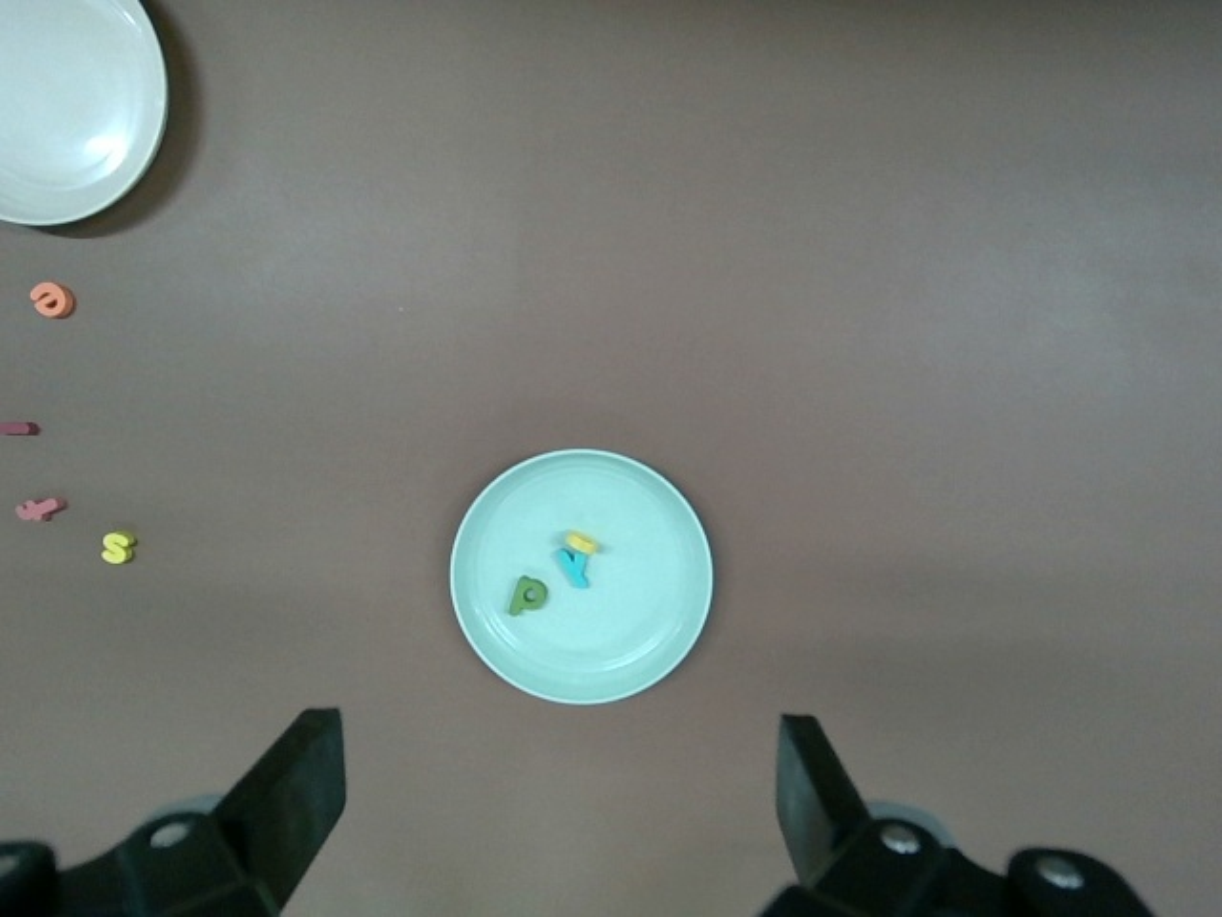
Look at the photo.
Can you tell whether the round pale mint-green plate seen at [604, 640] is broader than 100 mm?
yes
